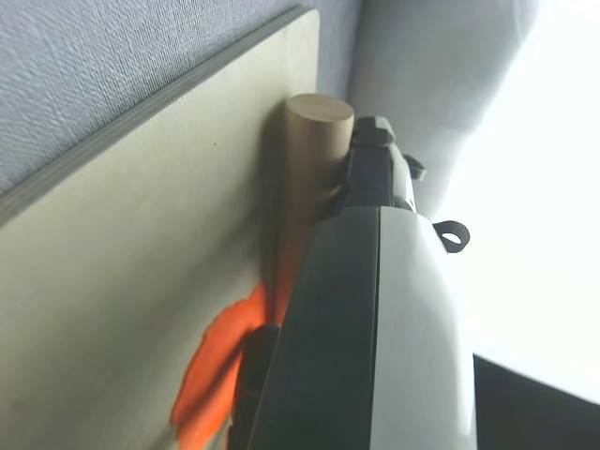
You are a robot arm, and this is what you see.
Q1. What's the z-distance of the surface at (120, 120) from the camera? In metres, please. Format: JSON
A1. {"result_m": 0.056}

